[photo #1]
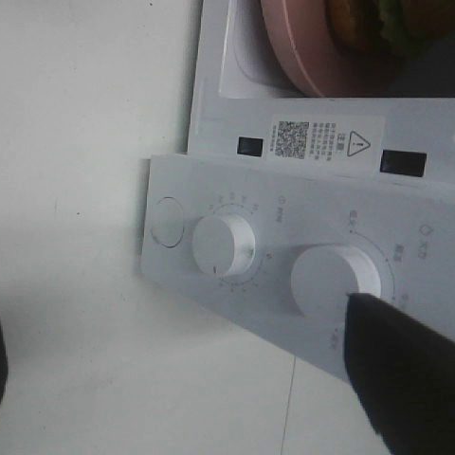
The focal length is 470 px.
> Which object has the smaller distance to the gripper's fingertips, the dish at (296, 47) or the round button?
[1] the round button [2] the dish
1
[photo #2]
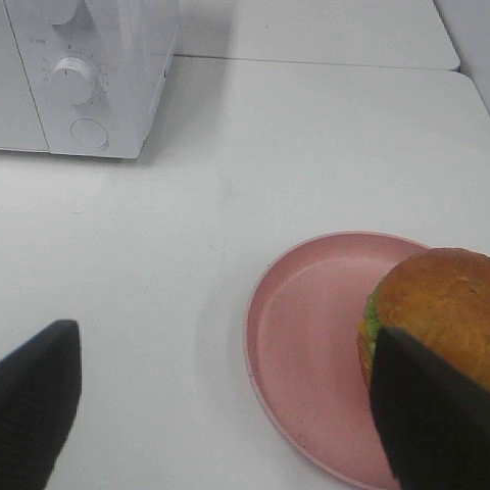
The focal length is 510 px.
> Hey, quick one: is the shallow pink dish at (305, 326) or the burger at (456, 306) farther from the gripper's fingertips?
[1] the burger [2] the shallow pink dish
2
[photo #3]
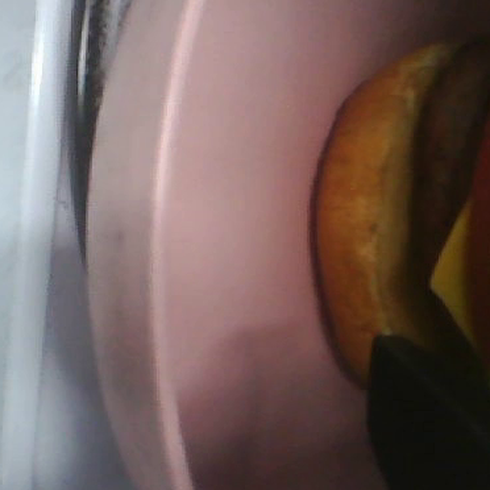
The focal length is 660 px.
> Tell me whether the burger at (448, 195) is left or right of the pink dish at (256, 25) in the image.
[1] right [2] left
1
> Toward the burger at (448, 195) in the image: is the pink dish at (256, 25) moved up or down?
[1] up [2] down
2
